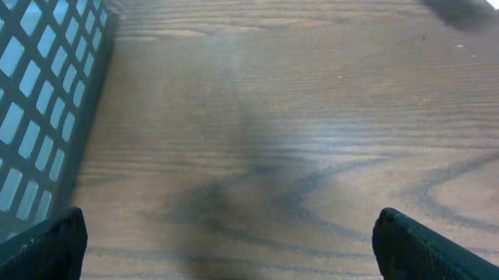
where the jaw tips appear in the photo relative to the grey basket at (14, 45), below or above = below
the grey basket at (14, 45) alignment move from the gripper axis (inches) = left: 5.5 and up: 0.9
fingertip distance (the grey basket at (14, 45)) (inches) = 7.6
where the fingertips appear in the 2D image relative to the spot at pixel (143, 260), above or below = above
